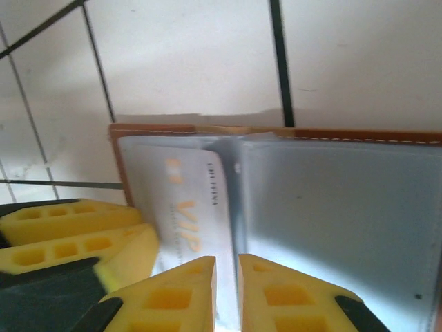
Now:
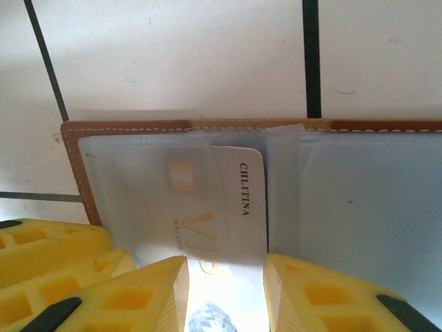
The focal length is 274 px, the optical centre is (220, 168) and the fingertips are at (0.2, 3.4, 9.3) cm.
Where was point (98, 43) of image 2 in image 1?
[136, 64]
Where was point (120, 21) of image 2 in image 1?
[150, 47]
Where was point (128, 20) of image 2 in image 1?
[155, 46]
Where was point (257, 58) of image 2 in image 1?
[243, 67]
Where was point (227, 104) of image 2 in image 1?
[223, 106]
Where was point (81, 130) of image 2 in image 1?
[121, 130]
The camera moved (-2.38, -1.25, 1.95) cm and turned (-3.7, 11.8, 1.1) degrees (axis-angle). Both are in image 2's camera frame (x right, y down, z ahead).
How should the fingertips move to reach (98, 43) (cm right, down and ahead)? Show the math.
In image 1: (136, 64)
Lens distortion: small
Without the rotation = (136, 64) rotated by (3.7, -11.8, -1.1) degrees = (63, 35)
Shift in x = 63 - 98 = -35 px
Pixels from centre = 63 - 220 = -157 px
Depth = (focal length × move right - pixels from centre × move ahead) / shift = (274 × (-2.38) - (-157) × 1.95) / (-35) = (-652.12 - (-306.15)) / (-35) = -345.97 / (-35) = 9.9 cm
Right of the camera = (x - centre x) × depth / focal length = (98 - 220) × 9.9 / 274 = -4.4 cm
Down from the camera = (y - centre y) × depth / focal length = (43 - 168) × 9.9 / 274 = -4.5 cm
Offset = (right, down, depth) - fingertips = (-4.4, -4.5, 9.9) - (0.2, 3.4, 9.3) = (-4.6, -7.9, 0.6) cm
Would the fingertips close on that exact spot? no
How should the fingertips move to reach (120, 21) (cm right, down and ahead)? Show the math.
In image 1: (150, 47)
Lens distortion: small
Without the rotation = (150, 47) rotated by (3.7, -11.8, -1.1) degrees = (79, 16)
Shift in x = 79 - 120 = -41 px
Pixels from centre = 79 - 220 = -141 px
Depth = (focal length × move right - pixels from centre × move ahead) / shift = (274 × (-2.38) - (-141) × 1.95) / (-41) = (-652.12 - (-274.95)) / (-41) = -377.17 / (-41) = 9.2 cm
Right of the camera = (x - centre x) × depth / focal length = (120 - 220) × 9.2 / 274 = -3.4 cm
Down from the camera = (y - centre y) × depth / focal length = (21 - 168) × 9.2 / 274 = -4.9 cm
Offset = (right, down, depth) - fingertips = (-3.4, -4.9, 9.2) - (0.2, 3.4, 9.3) = (-3.6, -8.3, -0.1) cm
Would the fingertips close on that exact spot? no
